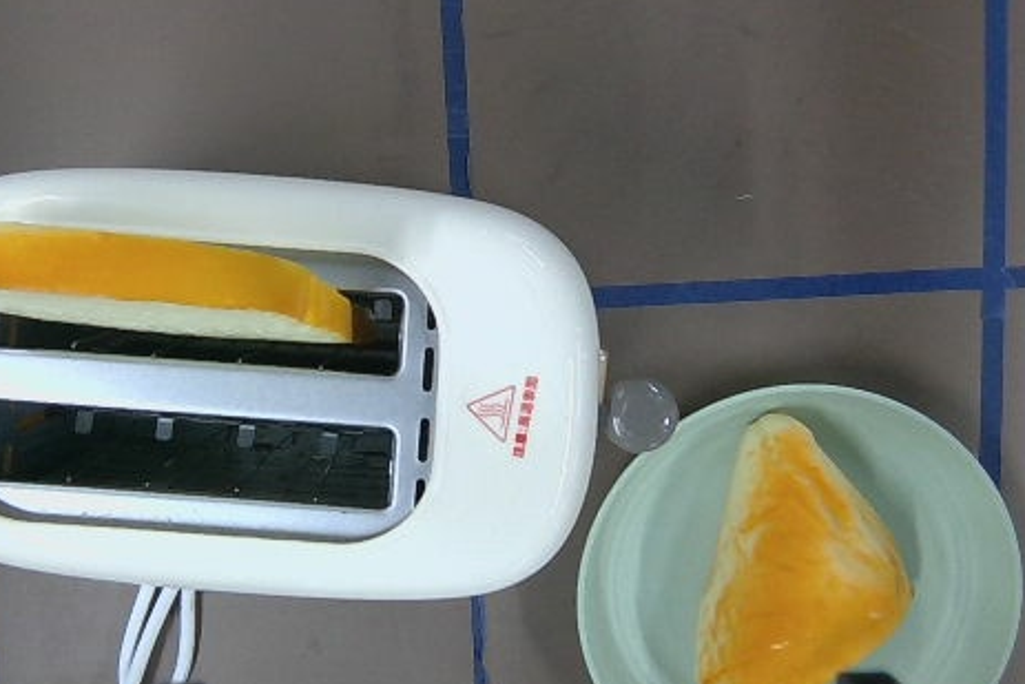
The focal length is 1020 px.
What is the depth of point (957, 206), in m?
0.458
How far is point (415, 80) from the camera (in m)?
0.458
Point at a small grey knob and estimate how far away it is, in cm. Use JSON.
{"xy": [638, 419], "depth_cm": 32.3}
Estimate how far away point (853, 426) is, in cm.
46.0
